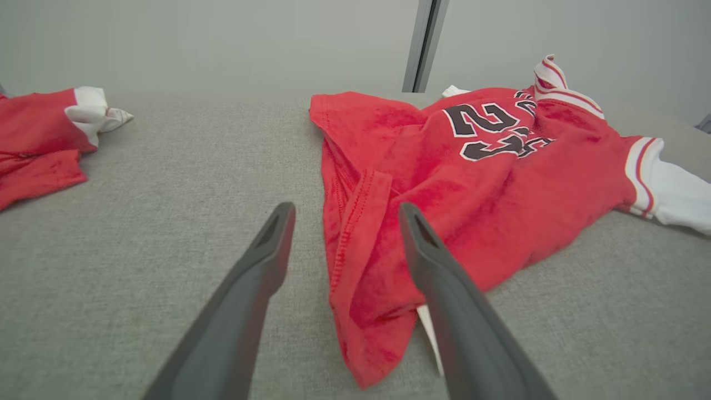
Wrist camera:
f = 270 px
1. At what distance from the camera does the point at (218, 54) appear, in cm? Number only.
60.5
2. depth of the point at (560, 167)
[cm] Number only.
23.5
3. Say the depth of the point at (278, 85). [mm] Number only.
660
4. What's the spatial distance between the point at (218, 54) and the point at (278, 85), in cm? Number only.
14.5
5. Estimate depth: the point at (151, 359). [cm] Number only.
12.4
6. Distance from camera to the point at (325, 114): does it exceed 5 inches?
yes
